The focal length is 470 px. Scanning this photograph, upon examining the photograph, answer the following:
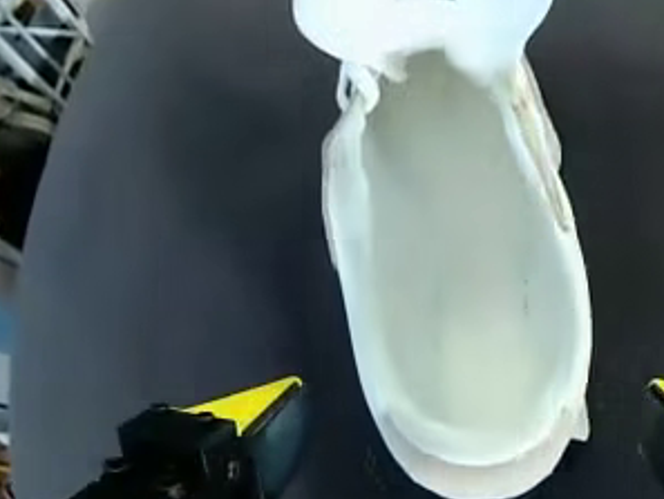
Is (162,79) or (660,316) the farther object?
(162,79)

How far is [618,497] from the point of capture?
0.579ft

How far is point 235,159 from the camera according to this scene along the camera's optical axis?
12.73 inches

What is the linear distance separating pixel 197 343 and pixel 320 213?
0.369 ft

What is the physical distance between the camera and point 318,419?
0.803 ft

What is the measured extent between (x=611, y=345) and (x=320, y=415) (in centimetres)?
15.7

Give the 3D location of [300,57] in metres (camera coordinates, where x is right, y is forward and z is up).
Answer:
(-0.030, 0.339, 0.143)

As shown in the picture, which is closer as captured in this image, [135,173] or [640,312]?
[640,312]

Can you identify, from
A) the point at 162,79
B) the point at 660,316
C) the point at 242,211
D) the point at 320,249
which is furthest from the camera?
the point at 162,79

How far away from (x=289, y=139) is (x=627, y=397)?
10.13 inches

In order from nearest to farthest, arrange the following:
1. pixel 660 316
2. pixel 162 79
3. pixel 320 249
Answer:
pixel 660 316 < pixel 320 249 < pixel 162 79

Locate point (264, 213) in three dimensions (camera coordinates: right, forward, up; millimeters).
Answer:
(-43, 299, 22)

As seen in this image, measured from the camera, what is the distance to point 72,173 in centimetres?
39.7

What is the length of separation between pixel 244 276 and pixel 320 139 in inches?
3.92

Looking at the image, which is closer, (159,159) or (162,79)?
(159,159)

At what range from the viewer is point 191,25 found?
0.41 m

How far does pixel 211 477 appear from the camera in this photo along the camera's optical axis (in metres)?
0.08

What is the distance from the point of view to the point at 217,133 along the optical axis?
1.114 feet

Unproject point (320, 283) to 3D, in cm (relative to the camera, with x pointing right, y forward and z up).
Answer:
(-0.7, 26.9, -1.9)

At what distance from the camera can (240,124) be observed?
334 mm

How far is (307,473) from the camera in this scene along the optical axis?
0.778 ft

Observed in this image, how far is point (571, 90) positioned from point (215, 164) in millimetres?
246
